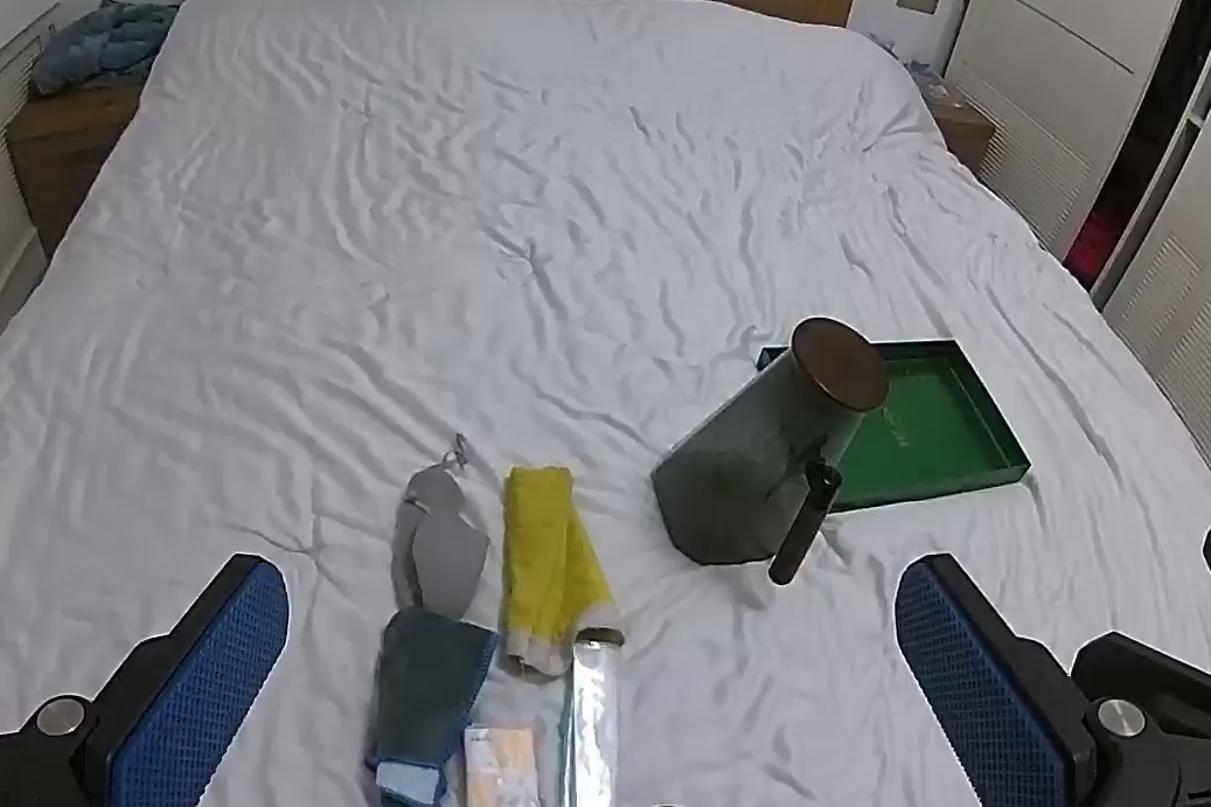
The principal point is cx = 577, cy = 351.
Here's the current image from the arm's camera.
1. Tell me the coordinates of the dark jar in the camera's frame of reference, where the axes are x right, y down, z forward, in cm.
(15.1, 9.0, 59.2)
